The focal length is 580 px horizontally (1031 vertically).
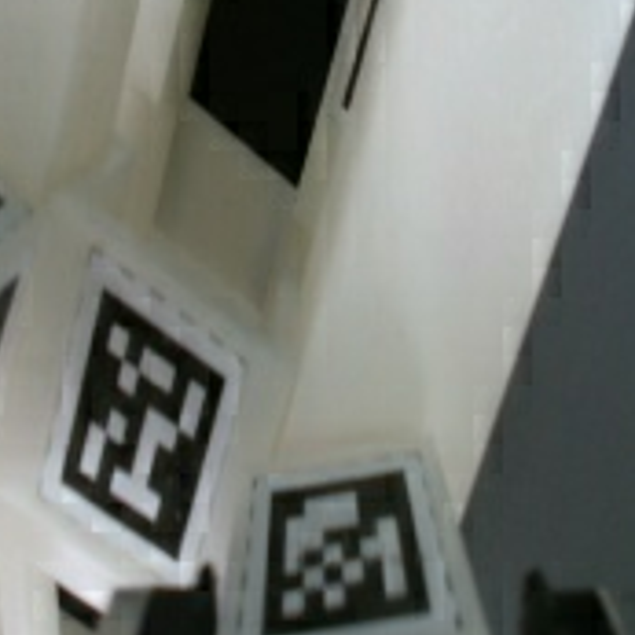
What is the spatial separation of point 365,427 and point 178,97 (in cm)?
10.4

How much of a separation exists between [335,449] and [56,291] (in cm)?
4.7

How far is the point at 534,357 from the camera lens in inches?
7.80

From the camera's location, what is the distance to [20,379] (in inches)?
3.76

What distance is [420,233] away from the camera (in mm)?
90

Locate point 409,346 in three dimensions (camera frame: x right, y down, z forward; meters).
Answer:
(0.015, 0.003, 0.094)

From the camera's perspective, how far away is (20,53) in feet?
0.281

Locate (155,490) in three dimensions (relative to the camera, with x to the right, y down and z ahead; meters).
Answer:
(-0.027, 0.016, 0.099)

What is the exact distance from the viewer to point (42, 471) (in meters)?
0.098

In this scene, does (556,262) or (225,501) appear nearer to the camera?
(225,501)

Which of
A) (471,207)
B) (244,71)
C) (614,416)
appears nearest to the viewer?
(471,207)

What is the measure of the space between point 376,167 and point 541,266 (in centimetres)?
2.8

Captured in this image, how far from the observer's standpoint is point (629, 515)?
0.209 meters

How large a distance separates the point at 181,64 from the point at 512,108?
0.356 ft

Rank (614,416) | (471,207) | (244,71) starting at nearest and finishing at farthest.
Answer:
(471,207), (244,71), (614,416)

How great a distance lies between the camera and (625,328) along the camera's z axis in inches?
7.78

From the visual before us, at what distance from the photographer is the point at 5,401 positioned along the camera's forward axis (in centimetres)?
9.6

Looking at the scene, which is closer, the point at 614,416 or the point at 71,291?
the point at 71,291

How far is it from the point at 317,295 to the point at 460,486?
1.20 inches

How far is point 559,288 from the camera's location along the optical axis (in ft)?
0.638

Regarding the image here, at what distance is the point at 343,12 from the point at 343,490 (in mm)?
113

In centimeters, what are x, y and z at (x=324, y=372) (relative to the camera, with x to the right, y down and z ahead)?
(0.1, 0.5, 9.4)

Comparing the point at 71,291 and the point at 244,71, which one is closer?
the point at 71,291
